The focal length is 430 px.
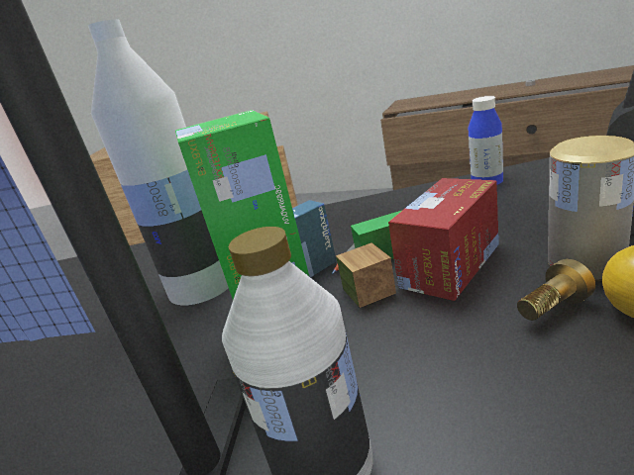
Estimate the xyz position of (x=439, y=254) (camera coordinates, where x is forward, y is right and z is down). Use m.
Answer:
(0.407, 0.115, 0.016)

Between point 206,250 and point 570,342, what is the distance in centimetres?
37.3

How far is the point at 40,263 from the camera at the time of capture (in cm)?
25.9

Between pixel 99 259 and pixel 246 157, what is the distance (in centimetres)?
15.0

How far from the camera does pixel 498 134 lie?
0.624 meters

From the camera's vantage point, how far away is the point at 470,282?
0.443 m

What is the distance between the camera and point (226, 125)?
1.120 feet

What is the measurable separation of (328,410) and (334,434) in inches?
0.75

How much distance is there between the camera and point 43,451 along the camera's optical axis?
355 mm

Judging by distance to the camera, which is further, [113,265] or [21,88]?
[113,265]

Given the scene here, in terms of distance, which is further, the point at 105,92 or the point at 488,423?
the point at 105,92

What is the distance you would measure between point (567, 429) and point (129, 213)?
183.3 cm

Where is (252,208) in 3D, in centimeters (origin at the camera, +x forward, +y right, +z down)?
(35.4, -5.3, -2.4)

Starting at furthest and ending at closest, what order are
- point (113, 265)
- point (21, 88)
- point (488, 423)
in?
point (488, 423)
point (113, 265)
point (21, 88)

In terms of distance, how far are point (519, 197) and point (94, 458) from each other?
22.43 inches

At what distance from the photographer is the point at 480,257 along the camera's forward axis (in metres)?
0.459

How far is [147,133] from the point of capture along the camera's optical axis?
0.438 meters

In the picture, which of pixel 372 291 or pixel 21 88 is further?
pixel 372 291

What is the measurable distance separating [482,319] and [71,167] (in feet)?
1.115

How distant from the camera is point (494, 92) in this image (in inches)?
54.41

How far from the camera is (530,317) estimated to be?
358mm

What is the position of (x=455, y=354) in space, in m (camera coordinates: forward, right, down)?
(0.357, 0.114, 0.097)

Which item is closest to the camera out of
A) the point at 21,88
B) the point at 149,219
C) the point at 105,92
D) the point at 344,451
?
the point at 21,88
